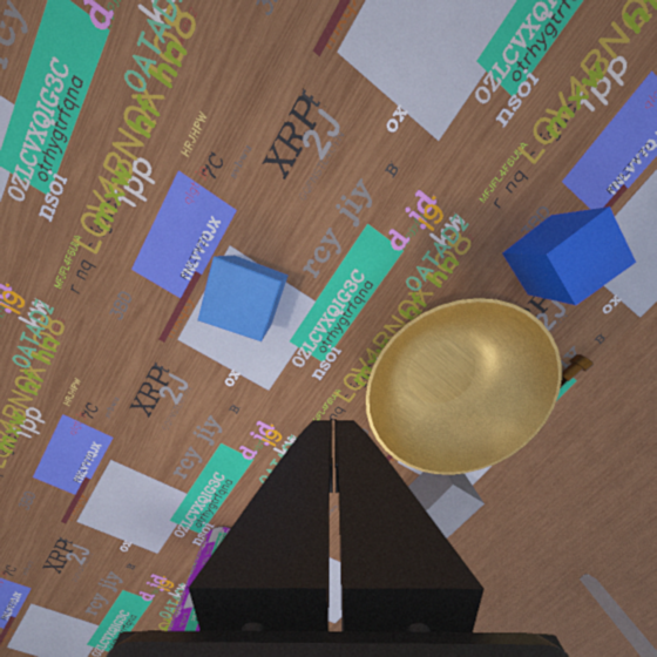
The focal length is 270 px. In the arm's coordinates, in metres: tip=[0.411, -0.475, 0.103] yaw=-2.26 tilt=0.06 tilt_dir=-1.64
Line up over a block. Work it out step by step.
Block: pixel (570, 255)
Where the gripper would land: (325, 331)
Error right in the picture ≈ 0.209 m
Error up in the picture ≈ 0.079 m
Picture right, in the arm's axes = (cos(yaw), sin(yaw)) = (cos(-2.26), sin(-2.26)) = (-0.636, -0.772)
Picture up, in the arm's axes = (-sin(yaw), cos(yaw)) = (0.772, -0.636)
Move = error right × picture right + error up × picture up = 0.209 × (-0.636, -0.772) + 0.079 × (0.772, -0.636) = (-0.072, -0.212) m
Target = tip + move = (0.411, -0.475) + (-0.072, -0.212) = (0.339, -0.687) m
Length of the move = √((-0.072)² + (-0.212)²) = 0.224 m
Lined up already (within 0.02 m)? 0.224 ≥ 0.02, so no
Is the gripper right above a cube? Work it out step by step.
Cube: pixel (242, 296)
Where the gripper would land: (325, 331)
Error right in the picture ≈ -0.071 m
Error up in the picture ≈ 0.052 m
Picture right, in the arm's axes = (cos(yaw), sin(yaw)) = (cos(-2.26), sin(-2.26)) = (-0.636, -0.772)
Picture up, in the arm's axes = (-sin(yaw), cos(yaw)) = (0.772, -0.636)
Move = error right × picture right + error up × picture up = -0.071 × (-0.636, -0.772) + 0.052 × (0.772, -0.636) = (0.085, 0.022) m
Target = tip + move = (0.411, -0.475) + (0.085, 0.022) = (0.496, -0.453) m
Length of the move = √(0.085² + 0.022²) = 0.088 m
Lined up (within 0.02 m)? 0.088 ≥ 0.02, so no
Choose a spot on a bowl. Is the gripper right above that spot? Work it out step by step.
Bowl: pixel (464, 386)
Where the gripper would land: (325, 331)
Error right in the picture ≈ 0.165 m
Error up in the picture ≈ -0.073 m
Picture right, in the arm's axes = (cos(yaw), sin(yaw)) = (cos(-2.26), sin(-2.26)) = (-0.636, -0.772)
Picture up, in the arm's axes = (-sin(yaw), cos(yaw)) = (0.772, -0.636)
Move = error right × picture right + error up × picture up = 0.165 × (-0.636, -0.772) + (-0.073) × (0.772, -0.636) = (-0.161, -0.081) m
Target = tip + move = (0.411, -0.475) + (-0.161, -0.081) = (0.250, -0.556) m
Length of the move = √((-0.161)² + (-0.081)²) = 0.180 m
Lined up (within 0.02 m)? 0.180 ≥ 0.02, so no
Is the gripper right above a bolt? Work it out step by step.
Bolt: pixel (575, 368)
Where the gripper would land: (325, 331)
Error right in the picture ≈ 0.287 m
Error up in the picture ≈ -0.049 m
Picture right, in the arm's axes = (cos(yaw), sin(yaw)) = (cos(-2.26), sin(-2.26)) = (-0.636, -0.772)
Picture up, in the arm's axes = (-sin(yaw), cos(yaw)) = (0.772, -0.636)
Move = error right × picture right + error up × picture up = 0.287 × (-0.636, -0.772) + (-0.049) × (0.772, -0.636) = (-0.220, -0.190) m
Target = tip + move = (0.411, -0.475) + (-0.220, -0.190) = (0.191, -0.665) m
Length of the move = √((-0.220)² + (-0.190)²) = 0.291 m
Lined up (within 0.02 m)? 0.291 ≥ 0.02, so no
